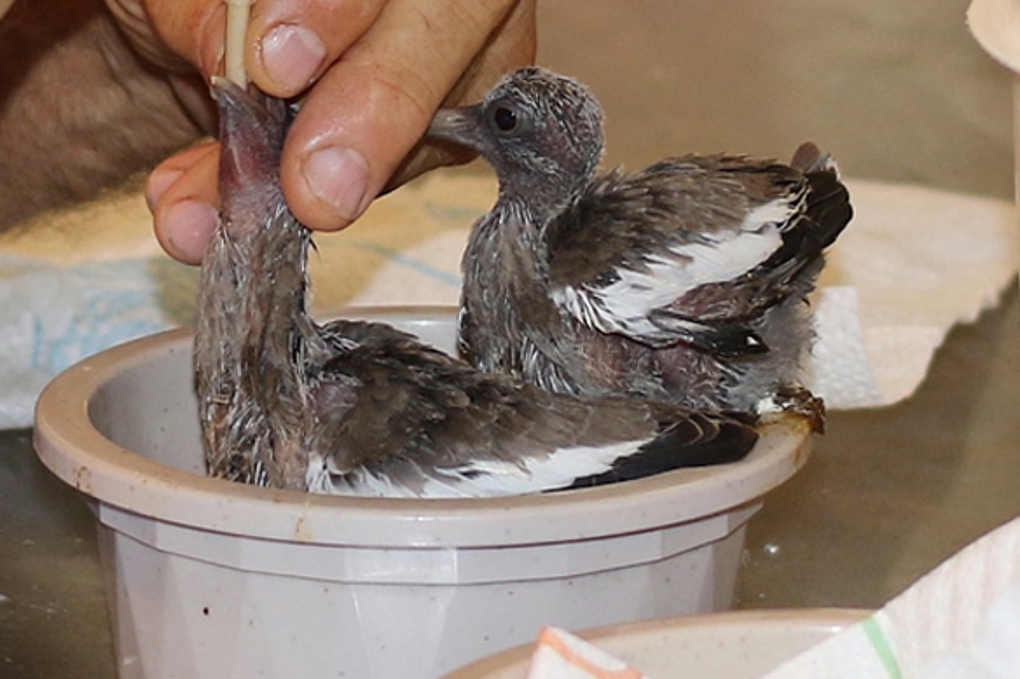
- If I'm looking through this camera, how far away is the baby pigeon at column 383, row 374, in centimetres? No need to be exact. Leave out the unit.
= 56
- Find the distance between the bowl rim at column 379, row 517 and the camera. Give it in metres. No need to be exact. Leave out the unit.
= 0.50
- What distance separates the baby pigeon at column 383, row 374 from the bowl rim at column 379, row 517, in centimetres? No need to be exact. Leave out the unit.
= 6
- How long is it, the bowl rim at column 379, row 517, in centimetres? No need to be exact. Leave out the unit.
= 12
